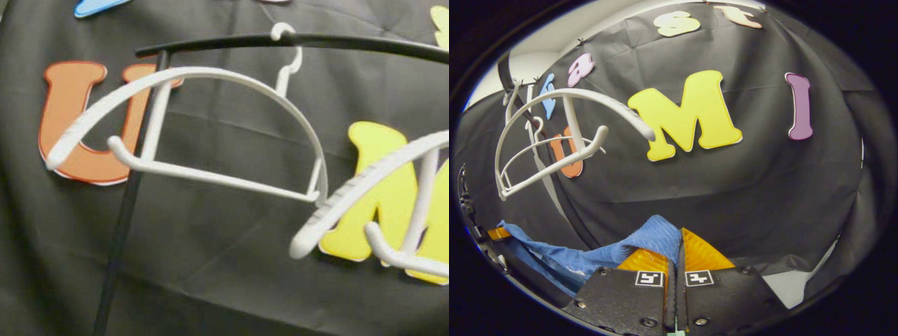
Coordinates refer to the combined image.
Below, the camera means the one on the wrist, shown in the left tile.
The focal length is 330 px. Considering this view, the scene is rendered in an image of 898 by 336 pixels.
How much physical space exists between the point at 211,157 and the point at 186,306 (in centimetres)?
31.8

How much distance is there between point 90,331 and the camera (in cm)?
56.6

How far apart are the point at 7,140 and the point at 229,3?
585 mm

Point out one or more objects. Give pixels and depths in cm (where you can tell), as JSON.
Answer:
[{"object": "white hangers", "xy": [201, 132]}, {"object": "dark cloth wall", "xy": [201, 273], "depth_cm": 54.7}, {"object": "black rail", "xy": [382, 44]}]

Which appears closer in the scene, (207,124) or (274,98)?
(274,98)

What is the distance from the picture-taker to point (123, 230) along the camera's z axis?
38.1 centimetres

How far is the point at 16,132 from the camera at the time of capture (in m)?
0.58

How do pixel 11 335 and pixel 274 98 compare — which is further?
pixel 11 335

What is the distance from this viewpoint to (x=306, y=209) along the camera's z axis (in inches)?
21.63

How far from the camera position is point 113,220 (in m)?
0.58

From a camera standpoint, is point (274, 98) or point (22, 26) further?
point (22, 26)

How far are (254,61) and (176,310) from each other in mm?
565

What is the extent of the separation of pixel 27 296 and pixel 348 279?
27.84 inches

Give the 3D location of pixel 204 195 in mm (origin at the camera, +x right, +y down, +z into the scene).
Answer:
(-35, 56, 561)

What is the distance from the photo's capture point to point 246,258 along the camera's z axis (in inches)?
21.44

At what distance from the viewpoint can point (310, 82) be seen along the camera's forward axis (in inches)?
23.34

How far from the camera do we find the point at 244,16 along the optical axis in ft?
2.00

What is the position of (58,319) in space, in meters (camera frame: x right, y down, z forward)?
(-0.369, 0.384, 0.576)
